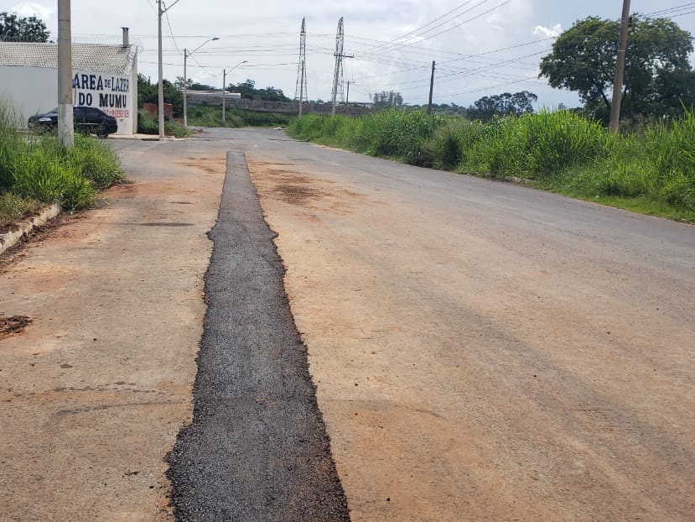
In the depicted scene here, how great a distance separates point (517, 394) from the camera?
401cm

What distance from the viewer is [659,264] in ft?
25.9

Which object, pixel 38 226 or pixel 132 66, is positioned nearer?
pixel 38 226

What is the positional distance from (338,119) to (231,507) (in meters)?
43.9

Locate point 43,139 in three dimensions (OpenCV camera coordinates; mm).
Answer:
(-4937, -1969, 11479)

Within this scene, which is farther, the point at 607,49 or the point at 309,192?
the point at 607,49

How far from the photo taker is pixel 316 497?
2834 mm

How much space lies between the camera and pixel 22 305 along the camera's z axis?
528 cm

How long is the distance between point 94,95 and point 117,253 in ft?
125

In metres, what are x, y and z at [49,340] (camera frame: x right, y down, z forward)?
(-1.89, 0.51, 4.50)

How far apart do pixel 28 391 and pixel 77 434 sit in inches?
25.1

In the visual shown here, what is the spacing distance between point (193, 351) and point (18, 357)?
1.04m

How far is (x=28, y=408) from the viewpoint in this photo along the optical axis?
3513mm

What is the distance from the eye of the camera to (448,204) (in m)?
12.5

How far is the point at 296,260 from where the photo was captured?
23.2 ft

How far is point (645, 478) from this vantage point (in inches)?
125

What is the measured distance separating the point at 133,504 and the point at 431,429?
4.78 feet

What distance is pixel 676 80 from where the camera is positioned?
47.3 m

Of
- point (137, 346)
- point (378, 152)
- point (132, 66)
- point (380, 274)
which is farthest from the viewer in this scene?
point (132, 66)

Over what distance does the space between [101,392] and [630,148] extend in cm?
1724

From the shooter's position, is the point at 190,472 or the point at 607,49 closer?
the point at 190,472

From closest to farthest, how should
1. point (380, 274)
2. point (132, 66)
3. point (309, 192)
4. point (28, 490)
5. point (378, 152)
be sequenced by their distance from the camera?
1. point (28, 490)
2. point (380, 274)
3. point (309, 192)
4. point (378, 152)
5. point (132, 66)

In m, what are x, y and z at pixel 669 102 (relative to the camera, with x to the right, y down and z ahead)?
(20.04, -9.89, 47.73)
